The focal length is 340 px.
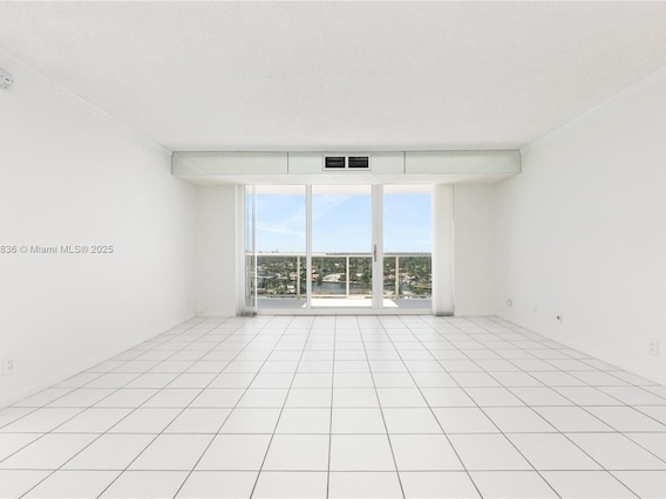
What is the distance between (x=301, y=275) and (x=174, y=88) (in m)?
3.68

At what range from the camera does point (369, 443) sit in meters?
1.91

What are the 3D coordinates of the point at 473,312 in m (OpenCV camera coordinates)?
(2.29, 1.02, 5.47)

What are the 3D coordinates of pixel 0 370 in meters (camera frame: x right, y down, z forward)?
(-2.26, 0.83, 2.33)

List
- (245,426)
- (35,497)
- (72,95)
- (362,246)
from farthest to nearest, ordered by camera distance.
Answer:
(362,246)
(72,95)
(245,426)
(35,497)

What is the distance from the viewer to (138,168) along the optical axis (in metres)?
3.99

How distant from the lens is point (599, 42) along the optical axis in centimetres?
225

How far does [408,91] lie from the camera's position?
2.94m

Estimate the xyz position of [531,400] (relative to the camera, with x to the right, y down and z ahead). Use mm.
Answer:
(1442, 1092, 2427)

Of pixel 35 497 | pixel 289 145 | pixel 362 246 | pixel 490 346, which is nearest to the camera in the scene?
pixel 35 497

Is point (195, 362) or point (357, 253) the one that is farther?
point (357, 253)

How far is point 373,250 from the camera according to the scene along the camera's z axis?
5.68 meters

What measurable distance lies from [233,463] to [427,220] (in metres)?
4.78

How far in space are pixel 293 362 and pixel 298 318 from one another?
216cm

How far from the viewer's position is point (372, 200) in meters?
5.66

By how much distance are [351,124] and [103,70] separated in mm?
2243

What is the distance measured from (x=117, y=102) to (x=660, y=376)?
5219 mm

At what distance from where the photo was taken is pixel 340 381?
282cm

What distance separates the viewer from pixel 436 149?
464 centimetres

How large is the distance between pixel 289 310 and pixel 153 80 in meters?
3.84

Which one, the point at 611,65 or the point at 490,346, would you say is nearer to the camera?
the point at 611,65

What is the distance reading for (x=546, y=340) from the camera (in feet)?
13.0

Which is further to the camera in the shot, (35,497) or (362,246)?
(362,246)
